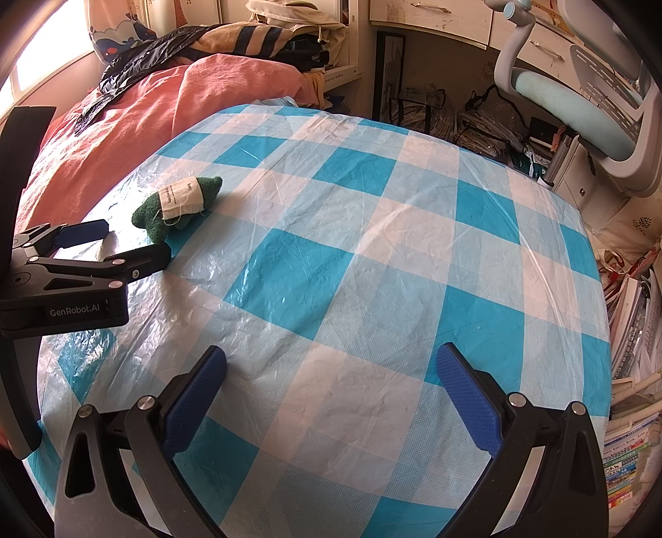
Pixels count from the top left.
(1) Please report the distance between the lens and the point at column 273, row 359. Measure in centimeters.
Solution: It's 11.0 cm away.
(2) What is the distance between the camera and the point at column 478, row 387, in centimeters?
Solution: Around 7.2 cm.
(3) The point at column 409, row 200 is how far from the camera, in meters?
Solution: Somewhere near 0.170 m.
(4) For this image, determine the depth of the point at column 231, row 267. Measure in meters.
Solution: About 0.139 m.
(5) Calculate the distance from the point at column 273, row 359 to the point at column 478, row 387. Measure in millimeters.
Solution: That's roughly 87 mm.
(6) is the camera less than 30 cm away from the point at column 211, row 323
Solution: Yes.
